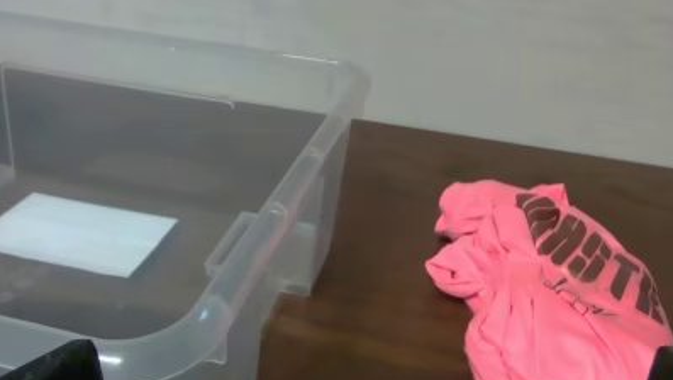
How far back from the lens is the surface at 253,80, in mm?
The depth is 388 mm.

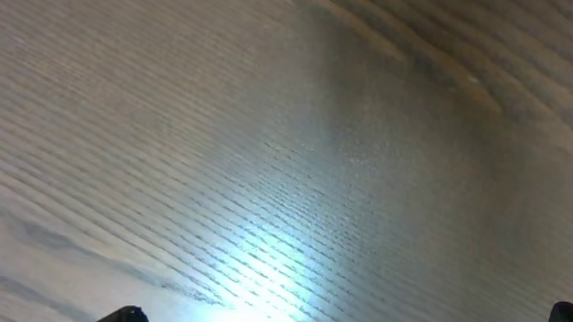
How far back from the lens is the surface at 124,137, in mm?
The depth is 269 mm.

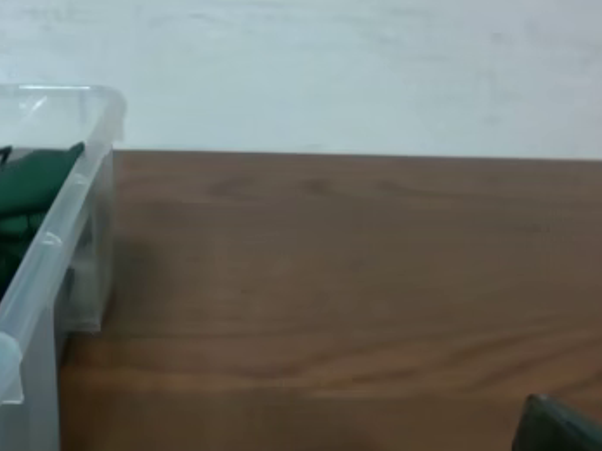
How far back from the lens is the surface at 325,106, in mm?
The depth is 592 mm.

